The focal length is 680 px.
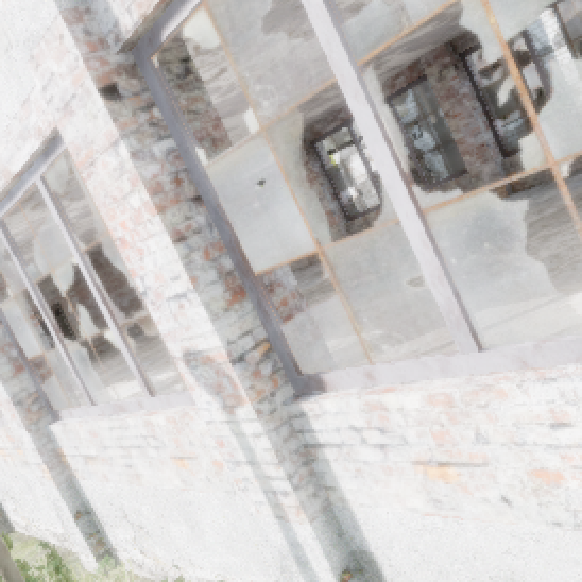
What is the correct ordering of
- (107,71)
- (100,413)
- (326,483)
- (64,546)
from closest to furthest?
(107,71) → (326,483) → (100,413) → (64,546)

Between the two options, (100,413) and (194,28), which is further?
(100,413)

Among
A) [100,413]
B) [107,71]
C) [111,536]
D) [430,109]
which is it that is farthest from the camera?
[430,109]

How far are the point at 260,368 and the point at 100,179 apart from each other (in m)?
1.48

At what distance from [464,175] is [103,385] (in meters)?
8.83

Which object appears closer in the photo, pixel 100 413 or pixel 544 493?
pixel 544 493

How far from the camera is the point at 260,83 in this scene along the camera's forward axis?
8.39m

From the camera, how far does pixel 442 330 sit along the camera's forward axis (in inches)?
266

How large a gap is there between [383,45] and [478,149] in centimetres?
449

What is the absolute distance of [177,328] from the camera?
13.4 feet

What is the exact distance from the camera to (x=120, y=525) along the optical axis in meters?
7.02

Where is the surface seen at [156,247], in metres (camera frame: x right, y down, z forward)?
(-0.80, -0.25, 3.89)

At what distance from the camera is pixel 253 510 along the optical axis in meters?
4.37

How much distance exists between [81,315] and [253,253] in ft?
64.8

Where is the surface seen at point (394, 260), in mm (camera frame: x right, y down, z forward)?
(1808, -533, 12708)

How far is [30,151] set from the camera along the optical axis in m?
4.93

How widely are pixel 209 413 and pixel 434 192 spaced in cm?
1195

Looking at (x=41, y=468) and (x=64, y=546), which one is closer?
(x=41, y=468)

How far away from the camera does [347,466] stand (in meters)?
3.83

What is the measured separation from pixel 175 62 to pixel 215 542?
3725 mm

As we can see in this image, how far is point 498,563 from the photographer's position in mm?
3321

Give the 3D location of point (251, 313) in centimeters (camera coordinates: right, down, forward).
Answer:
(-25, 14, 400)

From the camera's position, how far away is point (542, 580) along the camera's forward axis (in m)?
3.17
